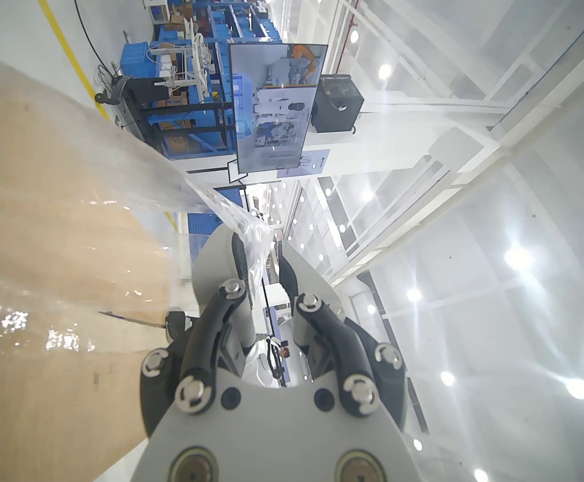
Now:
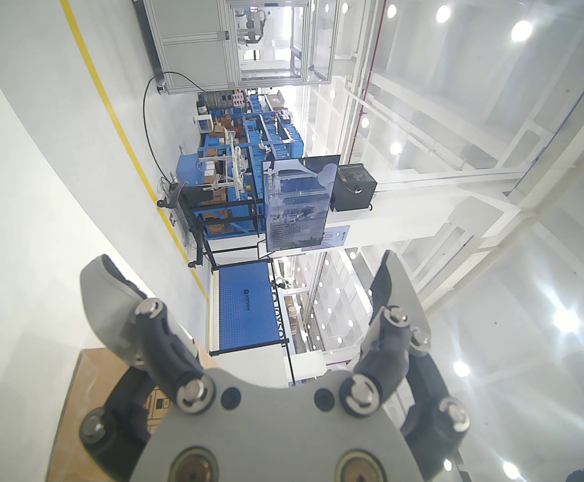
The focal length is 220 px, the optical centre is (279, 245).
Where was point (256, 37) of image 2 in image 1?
out of view
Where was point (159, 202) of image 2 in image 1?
[97, 97]
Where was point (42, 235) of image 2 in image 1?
out of view
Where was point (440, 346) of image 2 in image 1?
[398, 276]
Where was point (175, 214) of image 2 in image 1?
[123, 118]
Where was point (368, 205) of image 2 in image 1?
[352, 127]
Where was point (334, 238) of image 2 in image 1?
[312, 163]
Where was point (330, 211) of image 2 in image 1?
[310, 130]
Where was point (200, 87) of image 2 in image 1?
out of view
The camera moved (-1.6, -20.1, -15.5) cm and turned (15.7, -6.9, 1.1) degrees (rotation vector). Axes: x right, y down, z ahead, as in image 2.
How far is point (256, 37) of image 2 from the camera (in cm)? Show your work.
Match in image 1: out of view, so can't triangulate
Depth: about 239.5 cm
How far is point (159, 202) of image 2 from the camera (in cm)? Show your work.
Match in image 1: (97, 97)
Lens distortion: too large to triangulate
Depth: about 203.9 cm
